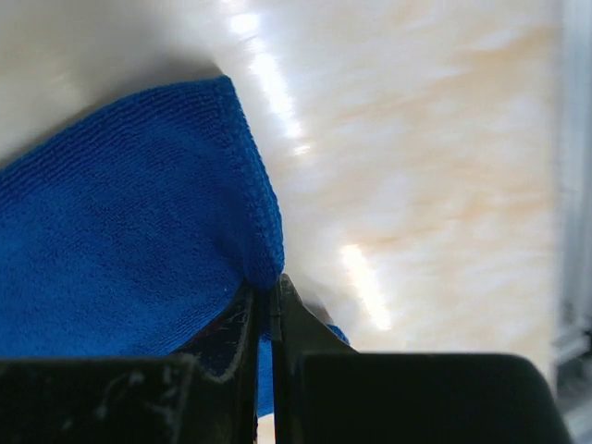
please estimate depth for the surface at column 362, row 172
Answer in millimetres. 144 millimetres from the camera.
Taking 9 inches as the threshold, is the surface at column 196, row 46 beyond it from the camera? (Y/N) N.
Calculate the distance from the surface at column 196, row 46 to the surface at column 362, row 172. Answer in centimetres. About 7.0 centimetres apart.
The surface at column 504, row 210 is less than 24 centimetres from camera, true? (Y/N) Y.
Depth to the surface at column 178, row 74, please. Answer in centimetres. About 10.8 centimetres from the camera.
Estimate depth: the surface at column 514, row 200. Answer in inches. 7.0 inches.
